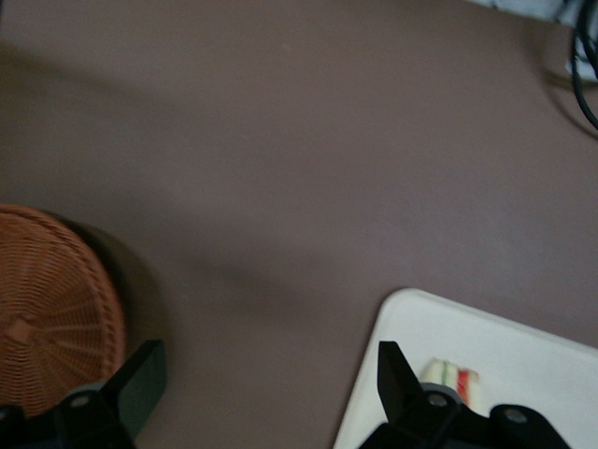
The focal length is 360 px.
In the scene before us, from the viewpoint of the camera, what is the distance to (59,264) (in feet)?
1.366

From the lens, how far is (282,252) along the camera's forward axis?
1.342 ft

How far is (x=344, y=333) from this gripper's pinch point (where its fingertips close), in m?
0.253

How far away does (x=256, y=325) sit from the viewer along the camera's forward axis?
0.411 meters

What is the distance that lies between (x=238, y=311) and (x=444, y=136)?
0.299 metres

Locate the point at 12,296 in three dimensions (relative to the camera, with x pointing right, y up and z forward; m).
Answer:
(-0.339, -0.078, 0.422)

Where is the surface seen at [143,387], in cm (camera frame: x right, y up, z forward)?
(-5.6, -5.6, 12.7)

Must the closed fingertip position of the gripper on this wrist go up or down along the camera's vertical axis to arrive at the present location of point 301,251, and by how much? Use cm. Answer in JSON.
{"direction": "up", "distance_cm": 2.8}

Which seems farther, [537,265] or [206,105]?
[206,105]

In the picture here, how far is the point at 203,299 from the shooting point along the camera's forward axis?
417 mm

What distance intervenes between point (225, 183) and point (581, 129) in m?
0.386

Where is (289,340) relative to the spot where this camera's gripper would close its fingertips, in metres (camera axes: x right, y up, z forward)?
(-0.002, -0.073, 0.244)

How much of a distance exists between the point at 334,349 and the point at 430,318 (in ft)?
0.360

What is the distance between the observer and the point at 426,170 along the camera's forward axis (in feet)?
1.292

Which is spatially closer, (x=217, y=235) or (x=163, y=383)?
(x=163, y=383)

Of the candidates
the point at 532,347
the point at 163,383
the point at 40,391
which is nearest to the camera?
the point at 163,383

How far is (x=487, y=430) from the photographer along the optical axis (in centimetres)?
9.8

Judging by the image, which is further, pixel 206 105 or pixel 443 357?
pixel 206 105

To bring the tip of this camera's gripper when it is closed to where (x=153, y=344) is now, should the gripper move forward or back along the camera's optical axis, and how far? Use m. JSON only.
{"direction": "back", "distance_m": 0.023}

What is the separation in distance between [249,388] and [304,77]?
35.9 centimetres

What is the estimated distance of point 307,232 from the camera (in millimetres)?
406

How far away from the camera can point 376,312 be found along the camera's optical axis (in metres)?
0.397

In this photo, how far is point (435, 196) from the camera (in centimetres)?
39.2

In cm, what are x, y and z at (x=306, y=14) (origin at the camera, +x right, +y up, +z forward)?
(0.6, 24.4, 41.0)

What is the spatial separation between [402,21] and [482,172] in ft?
0.617

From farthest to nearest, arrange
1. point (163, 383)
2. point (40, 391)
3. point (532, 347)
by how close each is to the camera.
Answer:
point (40, 391) → point (532, 347) → point (163, 383)

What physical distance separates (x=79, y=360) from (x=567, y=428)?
0.534 metres
